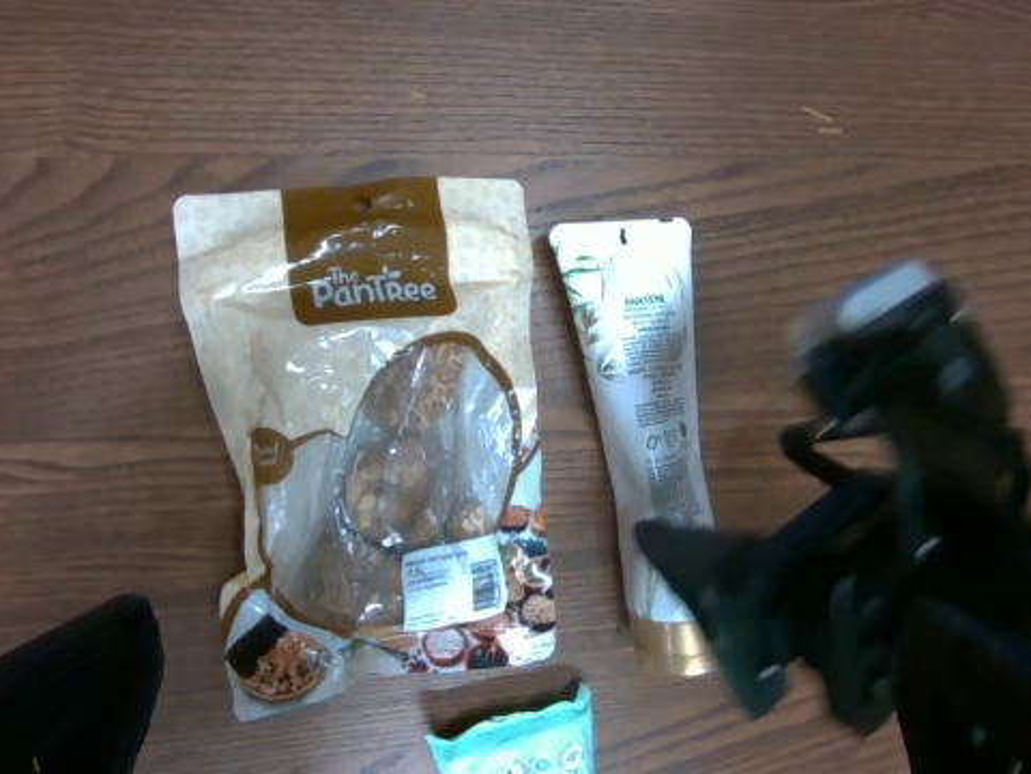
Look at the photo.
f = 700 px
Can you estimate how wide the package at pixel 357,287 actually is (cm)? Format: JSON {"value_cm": 13.3}
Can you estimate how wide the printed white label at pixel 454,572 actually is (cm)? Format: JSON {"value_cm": 4.5}
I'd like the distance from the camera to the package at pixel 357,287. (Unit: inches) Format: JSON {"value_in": 11.6}
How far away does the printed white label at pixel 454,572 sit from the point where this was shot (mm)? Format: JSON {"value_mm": 315}
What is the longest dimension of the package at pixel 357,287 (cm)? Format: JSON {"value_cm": 21.7}
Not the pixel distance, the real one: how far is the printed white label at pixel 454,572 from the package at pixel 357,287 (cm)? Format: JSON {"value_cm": 13.3}
